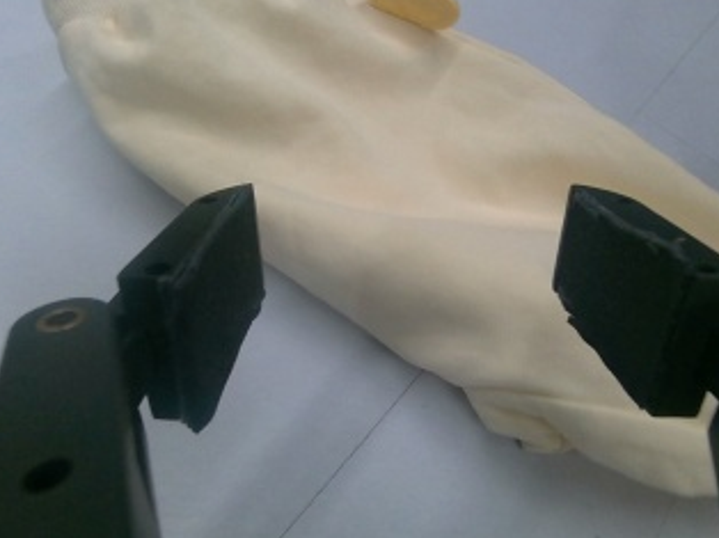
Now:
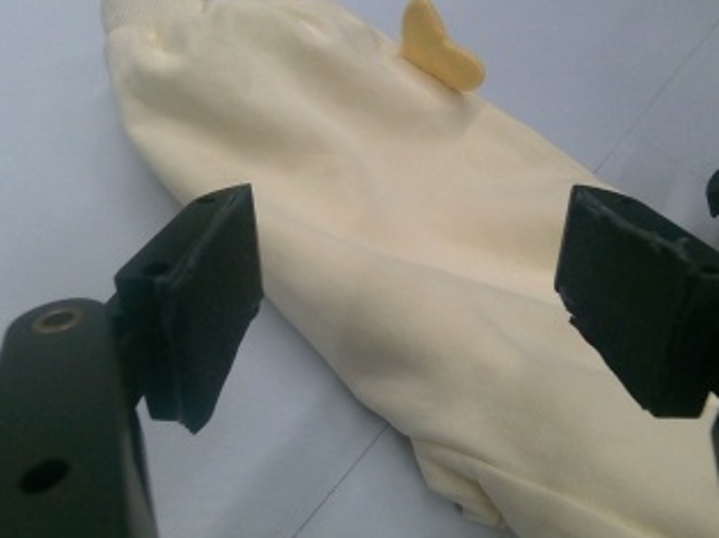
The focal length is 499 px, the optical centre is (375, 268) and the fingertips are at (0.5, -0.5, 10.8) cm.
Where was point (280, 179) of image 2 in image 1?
[275, 156]
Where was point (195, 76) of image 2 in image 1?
[168, 59]
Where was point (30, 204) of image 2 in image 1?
[12, 205]
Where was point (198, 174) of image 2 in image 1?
[189, 167]
